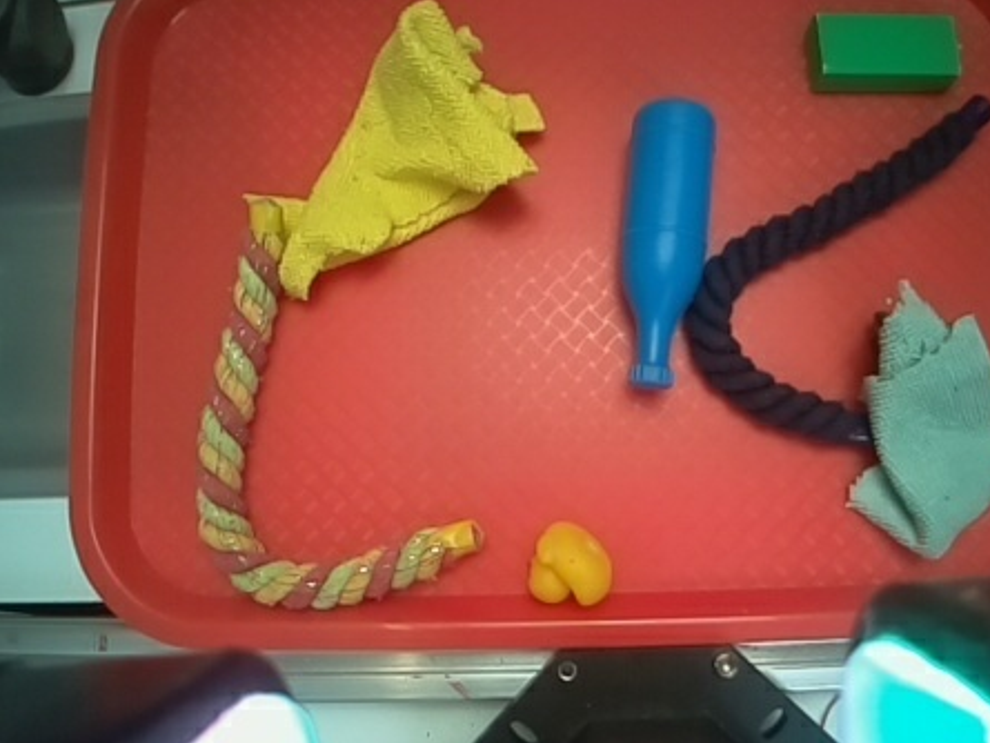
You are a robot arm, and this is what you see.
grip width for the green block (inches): 1.2
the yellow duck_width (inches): 1.1
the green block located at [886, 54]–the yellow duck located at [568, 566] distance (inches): 9.1
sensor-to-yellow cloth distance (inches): 10.7
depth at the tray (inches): 10.9
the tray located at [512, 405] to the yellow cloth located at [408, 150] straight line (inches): 4.1
